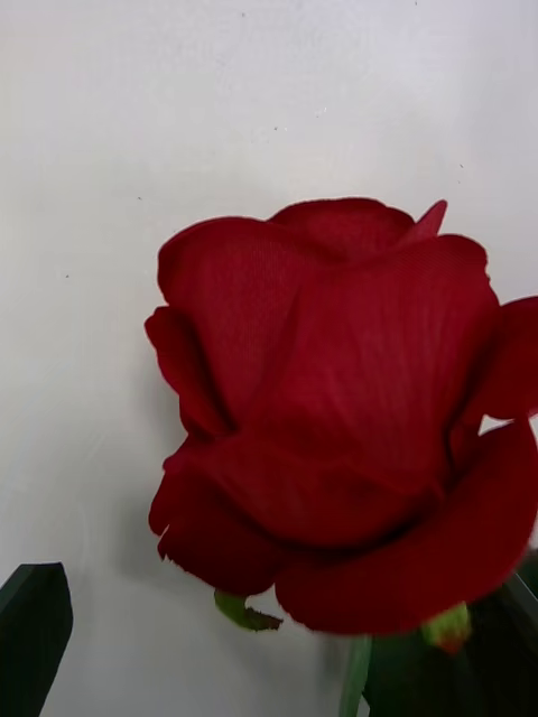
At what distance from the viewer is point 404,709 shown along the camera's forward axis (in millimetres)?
100

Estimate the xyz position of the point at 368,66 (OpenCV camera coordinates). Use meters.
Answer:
(0.030, -0.087, 0.130)

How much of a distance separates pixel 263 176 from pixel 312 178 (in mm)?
14

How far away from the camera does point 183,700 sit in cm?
13.1

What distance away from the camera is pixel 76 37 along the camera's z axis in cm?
12.0

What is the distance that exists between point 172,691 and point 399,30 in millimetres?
210

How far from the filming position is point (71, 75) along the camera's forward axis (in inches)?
4.74

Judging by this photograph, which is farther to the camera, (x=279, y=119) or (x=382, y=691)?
(x=279, y=119)

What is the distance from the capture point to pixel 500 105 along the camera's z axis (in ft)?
0.443

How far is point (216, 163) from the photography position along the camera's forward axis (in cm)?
12.6

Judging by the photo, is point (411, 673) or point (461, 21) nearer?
point (411, 673)

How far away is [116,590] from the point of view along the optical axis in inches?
5.01

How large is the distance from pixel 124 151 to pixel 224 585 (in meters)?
0.114

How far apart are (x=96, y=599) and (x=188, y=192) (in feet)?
0.398

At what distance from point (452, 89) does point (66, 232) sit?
4.83 inches

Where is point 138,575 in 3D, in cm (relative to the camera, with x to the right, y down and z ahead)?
(-3.8, 6.4, 12.8)

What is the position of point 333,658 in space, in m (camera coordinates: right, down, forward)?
(0.021, 0.094, 0.136)

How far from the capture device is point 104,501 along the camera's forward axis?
0.413ft

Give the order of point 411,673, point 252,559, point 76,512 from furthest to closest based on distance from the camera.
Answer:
point 76,512, point 411,673, point 252,559

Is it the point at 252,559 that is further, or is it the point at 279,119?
the point at 279,119

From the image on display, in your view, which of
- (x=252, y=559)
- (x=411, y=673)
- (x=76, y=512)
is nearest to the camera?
(x=252, y=559)

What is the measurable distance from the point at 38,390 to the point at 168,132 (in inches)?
3.22

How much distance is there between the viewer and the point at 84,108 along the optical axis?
121 mm
